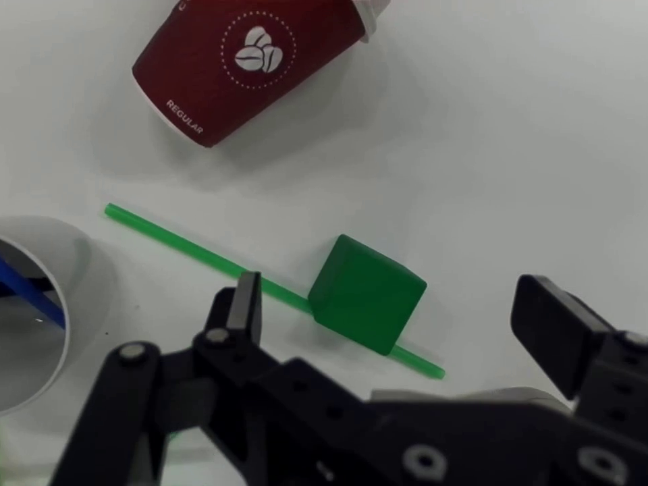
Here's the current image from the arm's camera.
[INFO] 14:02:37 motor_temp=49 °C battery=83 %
Input: What's the distance to the surface at (418, 142) from the camera position?
Output: roughly 0.305 metres
Input: Could you estimate how far the surface at (439, 377) is from the camera?
Output: roughly 0.330 metres
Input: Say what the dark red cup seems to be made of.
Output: Paper or thin card
Input: From this vantage point, how far off is the block at (370, 298)?
Output: roughly 0.265 metres
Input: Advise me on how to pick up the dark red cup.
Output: Grip it gently so it doesn't crush
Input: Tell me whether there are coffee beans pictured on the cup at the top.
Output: Yes, there are coffee beans pictured on it.
Input: Please tell me the depth of the red paper cup at (253, 61) as seen from the camera.
Output: roughly 0.220 metres
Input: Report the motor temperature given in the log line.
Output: The motor temperature is 49 °C.
